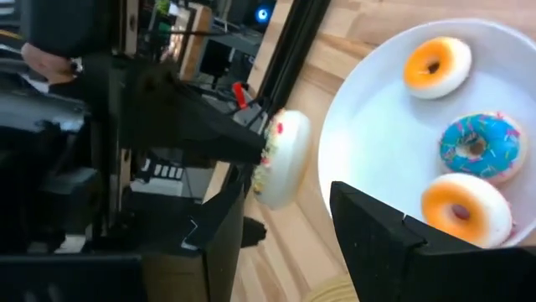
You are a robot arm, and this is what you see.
### How much more forward travel do the fingers need to be level with the white plate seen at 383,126?
1: 0.07 m
2: 0.11 m
3: 0.16 m
3: 0.16 m

### In gripper-forward terms, how far away is the pale donut seen at 438,64 from the tips?
1: 0.12 m
2: 0.26 m
3: 0.06 m
1: 0.12 m

### Along the approach direction, how far is the sprinkled donut seen at 482,143 past the fingertips?
1: 0.07 m
2: 0.04 m
3: 0.13 m
1: 0.07 m

### For alignment with the sprinkled donut seen at 482,143, is a rightward move of the end effector required?
1: No
2: Yes
2: Yes

### How far sideways must you move the gripper to be aligned with the white plate?
1: right: 0.10 m
2: left: 0.10 m
1: right: 0.10 m

